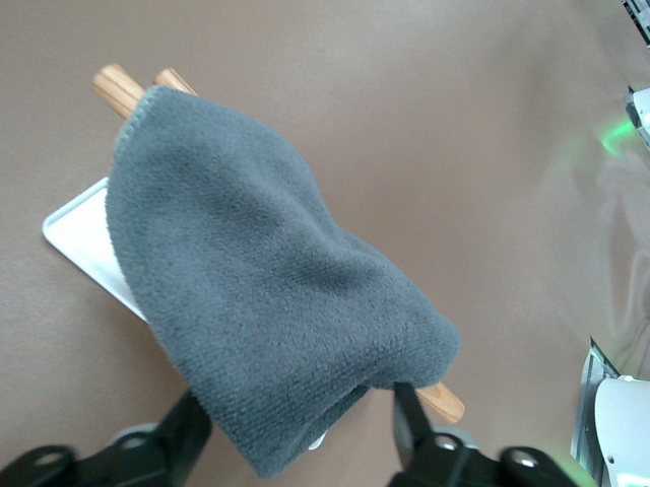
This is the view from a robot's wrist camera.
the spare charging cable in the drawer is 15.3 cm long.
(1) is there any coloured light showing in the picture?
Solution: yes, there's a bright green glow near the right edge.
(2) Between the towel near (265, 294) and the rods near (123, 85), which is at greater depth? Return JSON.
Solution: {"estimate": "rods"}
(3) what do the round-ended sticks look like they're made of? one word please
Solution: wood
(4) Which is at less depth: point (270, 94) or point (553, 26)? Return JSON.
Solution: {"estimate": "point (270, 94)"}
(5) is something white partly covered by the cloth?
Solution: yes, it is
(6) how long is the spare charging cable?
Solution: the spare charging cable is 15.3 cm long.
